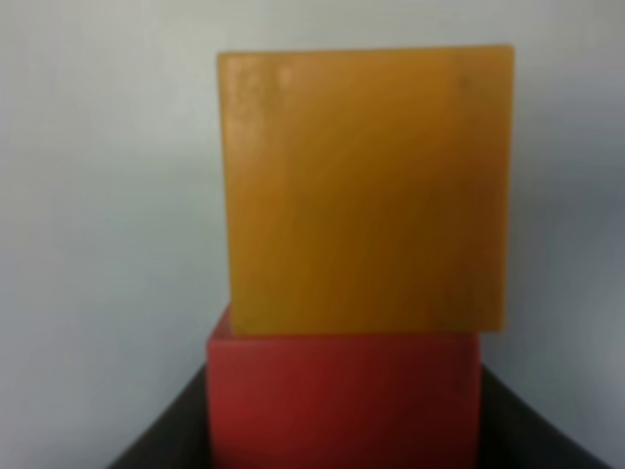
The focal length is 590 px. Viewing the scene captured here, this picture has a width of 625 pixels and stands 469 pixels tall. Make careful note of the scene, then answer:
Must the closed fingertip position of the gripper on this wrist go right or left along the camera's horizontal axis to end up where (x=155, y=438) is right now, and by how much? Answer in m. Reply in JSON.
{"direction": "left", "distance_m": 0.027}

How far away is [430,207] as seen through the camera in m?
0.085

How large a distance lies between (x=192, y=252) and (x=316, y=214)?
45 millimetres

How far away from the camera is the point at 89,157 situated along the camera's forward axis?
119mm

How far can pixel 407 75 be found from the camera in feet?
0.266

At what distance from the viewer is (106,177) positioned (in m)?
0.120

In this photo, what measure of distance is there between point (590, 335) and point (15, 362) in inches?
4.76

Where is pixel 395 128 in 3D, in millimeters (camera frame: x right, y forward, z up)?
(11, 83, 15)

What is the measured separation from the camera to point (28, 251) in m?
0.122

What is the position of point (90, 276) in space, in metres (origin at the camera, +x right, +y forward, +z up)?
(-0.046, 0.123, -0.008)

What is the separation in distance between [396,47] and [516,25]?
0.077 feet

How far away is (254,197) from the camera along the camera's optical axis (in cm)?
8.5

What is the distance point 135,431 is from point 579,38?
0.368 feet

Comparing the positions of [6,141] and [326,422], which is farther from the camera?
[6,141]

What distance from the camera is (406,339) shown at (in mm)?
90

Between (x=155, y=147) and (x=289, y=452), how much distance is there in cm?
6.4

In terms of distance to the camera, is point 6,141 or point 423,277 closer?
point 423,277

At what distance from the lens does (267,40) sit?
118mm

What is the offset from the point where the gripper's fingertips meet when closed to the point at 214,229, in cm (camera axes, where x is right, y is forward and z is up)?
(-2.3, 0.2, 3.1)

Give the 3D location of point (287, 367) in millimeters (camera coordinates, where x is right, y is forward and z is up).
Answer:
(-4, 91, -20)

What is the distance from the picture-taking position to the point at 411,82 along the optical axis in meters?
0.081

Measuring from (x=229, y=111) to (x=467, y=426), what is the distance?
0.060 m

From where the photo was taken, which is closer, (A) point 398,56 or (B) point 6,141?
(A) point 398,56

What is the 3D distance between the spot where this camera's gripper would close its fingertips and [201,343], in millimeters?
28
